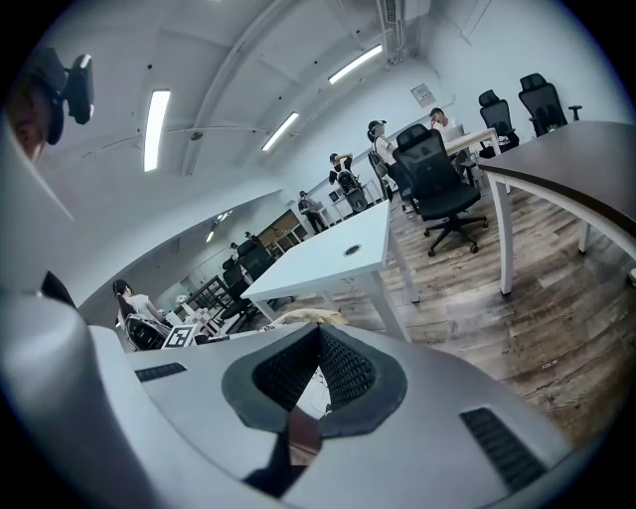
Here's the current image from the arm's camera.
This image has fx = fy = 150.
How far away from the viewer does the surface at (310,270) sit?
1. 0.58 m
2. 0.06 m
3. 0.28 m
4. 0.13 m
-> 1. 0.58 m
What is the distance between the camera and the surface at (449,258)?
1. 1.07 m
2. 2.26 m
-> 1. 1.07 m
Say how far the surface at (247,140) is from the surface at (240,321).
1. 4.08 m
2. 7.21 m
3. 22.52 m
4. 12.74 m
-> 1. 4.08 m
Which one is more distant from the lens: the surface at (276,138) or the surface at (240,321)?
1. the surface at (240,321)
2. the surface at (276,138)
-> 2. the surface at (276,138)
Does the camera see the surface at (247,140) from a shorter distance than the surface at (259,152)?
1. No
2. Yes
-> 2. Yes
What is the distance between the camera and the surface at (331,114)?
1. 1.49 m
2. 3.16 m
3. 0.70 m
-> 2. 3.16 m
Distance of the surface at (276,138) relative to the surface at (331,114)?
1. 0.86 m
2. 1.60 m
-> 2. 1.60 m
